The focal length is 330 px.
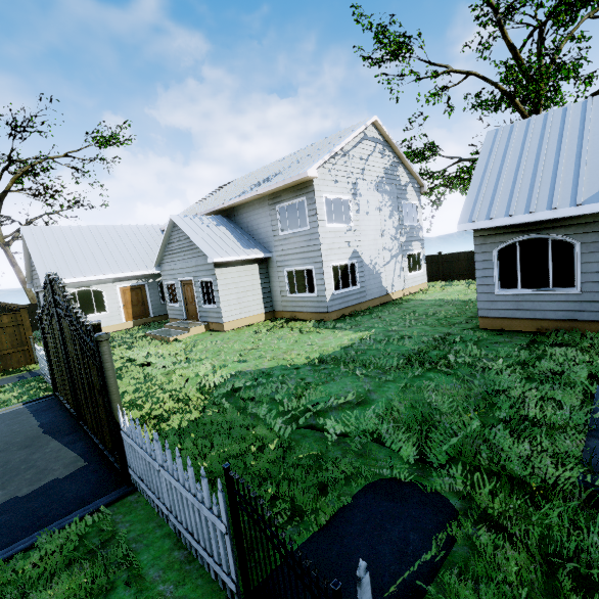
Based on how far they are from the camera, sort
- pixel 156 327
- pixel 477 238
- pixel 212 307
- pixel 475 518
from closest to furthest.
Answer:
1. pixel 475 518
2. pixel 477 238
3. pixel 212 307
4. pixel 156 327

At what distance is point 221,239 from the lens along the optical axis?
1595 centimetres

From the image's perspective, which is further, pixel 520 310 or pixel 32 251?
pixel 32 251

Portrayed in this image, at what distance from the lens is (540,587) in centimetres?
283

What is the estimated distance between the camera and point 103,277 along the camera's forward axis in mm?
18578

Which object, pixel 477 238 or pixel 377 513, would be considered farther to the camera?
pixel 477 238

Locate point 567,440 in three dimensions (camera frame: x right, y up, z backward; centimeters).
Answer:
(348, -182, -419)

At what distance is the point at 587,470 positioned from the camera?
3.61 meters

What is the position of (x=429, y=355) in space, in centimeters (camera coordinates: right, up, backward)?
(344, -146, -858)

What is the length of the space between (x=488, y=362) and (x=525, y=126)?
8.64 metres

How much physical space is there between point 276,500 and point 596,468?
3796 millimetres

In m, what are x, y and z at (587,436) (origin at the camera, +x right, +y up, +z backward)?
(3.76, -1.79, -4.22)

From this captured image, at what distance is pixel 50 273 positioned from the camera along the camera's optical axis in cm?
705

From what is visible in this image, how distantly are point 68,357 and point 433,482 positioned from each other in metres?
7.40

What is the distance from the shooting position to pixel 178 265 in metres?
17.3

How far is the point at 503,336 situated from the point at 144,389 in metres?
10.2

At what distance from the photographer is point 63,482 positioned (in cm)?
544

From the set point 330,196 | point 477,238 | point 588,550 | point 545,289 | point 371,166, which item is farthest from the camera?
point 371,166

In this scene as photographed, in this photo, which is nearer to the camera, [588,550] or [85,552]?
[588,550]

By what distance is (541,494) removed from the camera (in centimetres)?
364

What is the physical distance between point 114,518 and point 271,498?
214cm

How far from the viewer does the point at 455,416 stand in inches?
199

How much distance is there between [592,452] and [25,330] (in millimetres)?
17162
